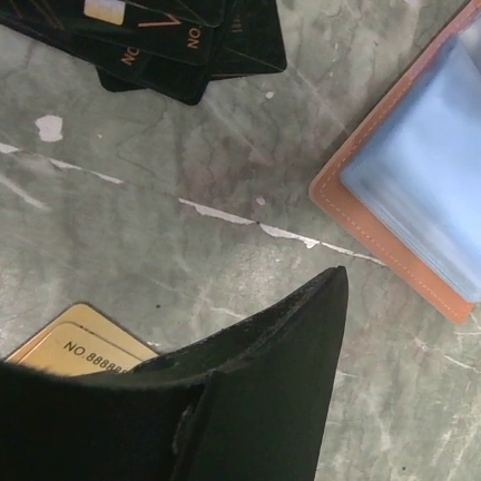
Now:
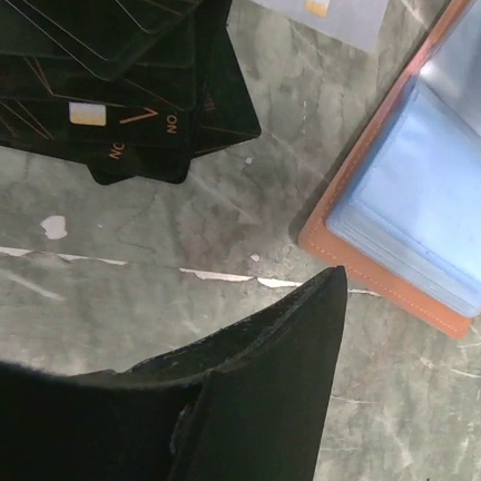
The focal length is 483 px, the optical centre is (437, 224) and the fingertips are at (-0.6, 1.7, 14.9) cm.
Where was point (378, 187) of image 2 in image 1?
[401, 149]
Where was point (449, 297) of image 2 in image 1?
[455, 277]
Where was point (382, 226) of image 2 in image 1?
[399, 191]
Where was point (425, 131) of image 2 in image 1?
[458, 99]
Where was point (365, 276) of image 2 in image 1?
[372, 241]
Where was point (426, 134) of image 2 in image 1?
[459, 102]
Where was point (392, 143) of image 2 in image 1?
[421, 104]
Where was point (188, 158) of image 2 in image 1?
[205, 80]
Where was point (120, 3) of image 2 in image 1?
out of view
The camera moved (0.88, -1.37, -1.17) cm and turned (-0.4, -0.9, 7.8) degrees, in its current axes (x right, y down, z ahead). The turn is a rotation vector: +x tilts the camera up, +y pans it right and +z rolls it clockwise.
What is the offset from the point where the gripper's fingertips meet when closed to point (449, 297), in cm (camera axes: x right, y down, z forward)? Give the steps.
In image 1: (455, 277)
Lens distortion: small
Corrected for the turn = (455, 277) rotated by (0.4, 0.9, -7.8) degrees = (469, 270)
Disparity in y = 270 - 297 = -27 px
Pixels from centre = 270 - 224 = 46 px
Depth = (focal length · move down - pixels from centre · move ahead) / disparity = (483 · (-1.37) - 46 · (-1.17)) / (-27) = (-661.71 - (-53.82)) / (-27) = -607.89 / (-27) = 22.5 cm
Right of the camera = (x - centre x) · depth / focal length = (449 - 437) · 22.5 / 483 = 0.6 cm
Down from the camera = (y - centre y) · depth / focal length = (297 - 224) · 22.5 / 483 = 3.4 cm
Offset = (right, down, depth) - fingertips = (0.6, 3.4, 22.5) - (-0.6, 1.7, 14.9) = (1.2, 1.7, 7.6) cm
Would the fingertips close on that exact spot? no
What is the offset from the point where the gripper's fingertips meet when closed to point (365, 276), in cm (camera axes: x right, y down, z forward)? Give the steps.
In image 1: (372, 241)
Lens distortion: small
Corrected for the turn = (372, 241) rotated by (0.4, 0.9, -7.8) degrees = (382, 246)
Disparity in y = 246 - 276 = -30 px
Pixels from centre = 246 - 224 = 22 px
Depth = (focal length · move down - pixels from centre · move ahead) / disparity = (483 · (-1.37) - 22 · (-1.17)) / (-30) = (-661.71 - (-25.74)) / (-30) = -635.97 / (-30) = 21.2 cm
Right of the camera = (x - centre x) · depth / focal length = (365 - 437) · 21.2 / 483 = -3.2 cm
Down from the camera = (y - centre y) · depth / focal length = (276 - 224) · 21.2 / 483 = 2.3 cm
Offset = (right, down, depth) - fingertips = (-3.2, 2.3, 21.2) - (-0.6, 1.7, 14.9) = (-2.6, 0.6, 6.3) cm
Would the fingertips close on that exact spot? no
